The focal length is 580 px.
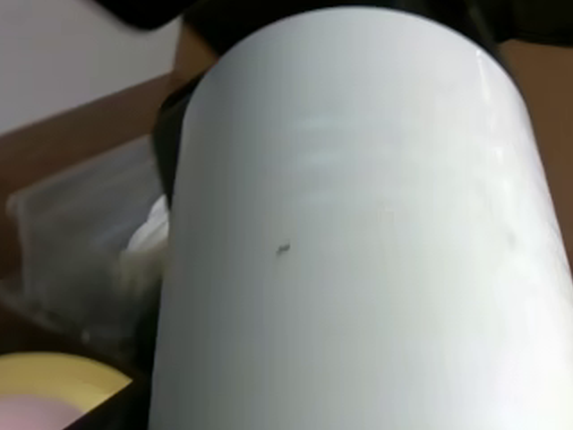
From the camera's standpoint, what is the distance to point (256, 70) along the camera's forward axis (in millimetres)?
93

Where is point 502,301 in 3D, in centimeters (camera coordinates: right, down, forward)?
(2.8, 1.1, 7.1)

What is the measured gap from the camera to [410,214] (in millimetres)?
75

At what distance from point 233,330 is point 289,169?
2.3cm

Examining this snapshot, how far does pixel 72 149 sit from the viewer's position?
805 millimetres

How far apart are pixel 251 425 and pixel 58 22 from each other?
82.3 centimetres

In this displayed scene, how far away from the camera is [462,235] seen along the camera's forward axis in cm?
7.4

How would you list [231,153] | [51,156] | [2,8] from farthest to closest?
[51,156] → [2,8] → [231,153]

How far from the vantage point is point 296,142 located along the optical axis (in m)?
0.083

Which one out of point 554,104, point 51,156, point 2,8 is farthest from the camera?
point 554,104

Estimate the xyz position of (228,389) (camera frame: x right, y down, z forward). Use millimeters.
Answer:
(-7, 21, 72)

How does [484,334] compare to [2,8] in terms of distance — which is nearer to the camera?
[484,334]

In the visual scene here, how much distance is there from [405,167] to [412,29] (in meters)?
0.025

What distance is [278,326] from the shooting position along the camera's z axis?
72 millimetres

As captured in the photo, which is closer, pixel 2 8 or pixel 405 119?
pixel 405 119

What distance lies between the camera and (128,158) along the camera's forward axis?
640 mm

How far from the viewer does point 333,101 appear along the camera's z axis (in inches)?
3.31

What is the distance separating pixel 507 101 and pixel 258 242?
50 millimetres

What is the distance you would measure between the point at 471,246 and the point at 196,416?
0.132 ft

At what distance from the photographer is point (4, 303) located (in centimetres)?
56.1

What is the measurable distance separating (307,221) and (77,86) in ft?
2.885

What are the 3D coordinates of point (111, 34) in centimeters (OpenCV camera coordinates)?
(-25.2, -26.6, 90.0)
